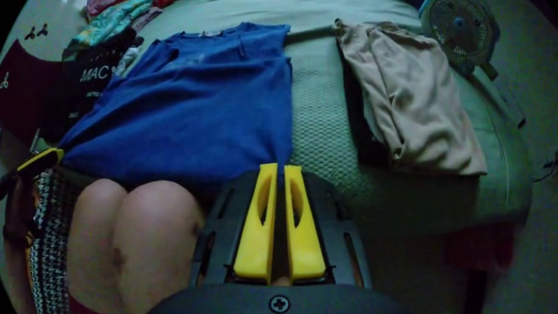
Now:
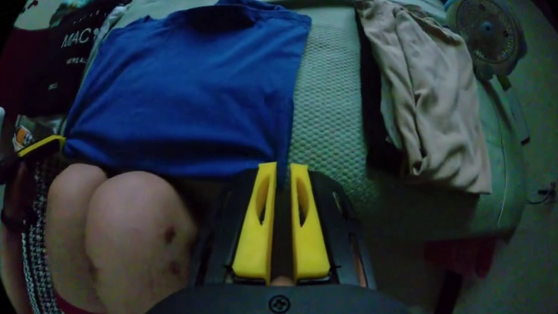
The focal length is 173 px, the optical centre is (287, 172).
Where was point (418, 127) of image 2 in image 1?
[395, 121]
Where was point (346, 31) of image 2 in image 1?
[330, 57]
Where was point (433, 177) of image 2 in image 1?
[416, 160]
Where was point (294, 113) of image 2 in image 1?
[292, 128]
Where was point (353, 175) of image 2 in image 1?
[348, 172]
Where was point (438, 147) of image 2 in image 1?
[416, 135]
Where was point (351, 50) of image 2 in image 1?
[335, 73]
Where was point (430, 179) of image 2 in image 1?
[414, 163]
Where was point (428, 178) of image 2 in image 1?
[413, 162]
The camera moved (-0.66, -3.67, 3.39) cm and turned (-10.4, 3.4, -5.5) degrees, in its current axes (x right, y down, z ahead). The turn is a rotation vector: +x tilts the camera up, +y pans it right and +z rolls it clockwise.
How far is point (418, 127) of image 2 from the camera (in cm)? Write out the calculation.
Match in image 1: (395, 121)
Lens distortion: too large to triangulate
Depth ≈ 14.9 cm
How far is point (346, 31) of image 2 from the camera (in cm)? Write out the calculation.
Match in image 1: (330, 57)
Lens distortion: too large to triangulate
Depth ≈ 23.3 cm
